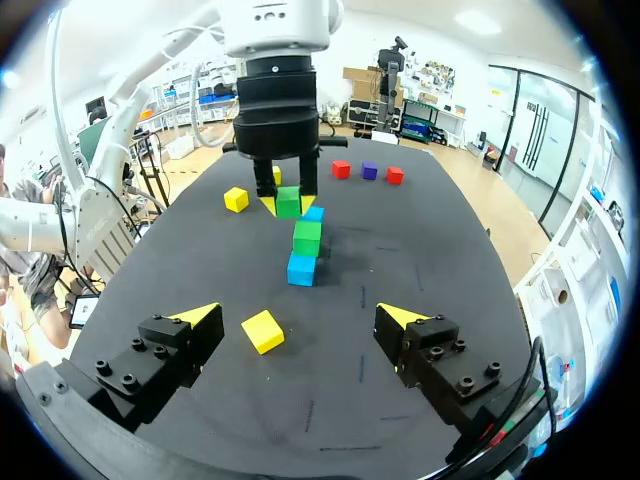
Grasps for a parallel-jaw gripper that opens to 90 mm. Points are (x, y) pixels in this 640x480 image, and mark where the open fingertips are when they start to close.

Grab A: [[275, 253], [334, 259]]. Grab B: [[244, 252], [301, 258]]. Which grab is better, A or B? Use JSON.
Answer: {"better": "A", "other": "finger_hits_object"}

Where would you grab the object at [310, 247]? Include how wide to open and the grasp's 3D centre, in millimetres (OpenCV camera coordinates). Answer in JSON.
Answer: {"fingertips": [[283, 251], [327, 258]], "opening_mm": 53, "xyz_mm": [-2, 27, 253]}

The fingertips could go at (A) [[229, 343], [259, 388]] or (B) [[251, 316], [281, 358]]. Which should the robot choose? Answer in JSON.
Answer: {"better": "B", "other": "misses"}

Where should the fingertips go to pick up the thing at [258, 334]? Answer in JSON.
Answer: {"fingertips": [[244, 348], [286, 324]]}

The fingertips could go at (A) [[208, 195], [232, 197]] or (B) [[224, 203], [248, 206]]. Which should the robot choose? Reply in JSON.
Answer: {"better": "B", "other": "misses"}

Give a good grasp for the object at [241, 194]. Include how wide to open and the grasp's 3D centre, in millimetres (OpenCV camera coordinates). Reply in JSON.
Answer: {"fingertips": [[223, 202], [251, 205]], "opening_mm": 58, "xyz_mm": [-123, -51, 363]}

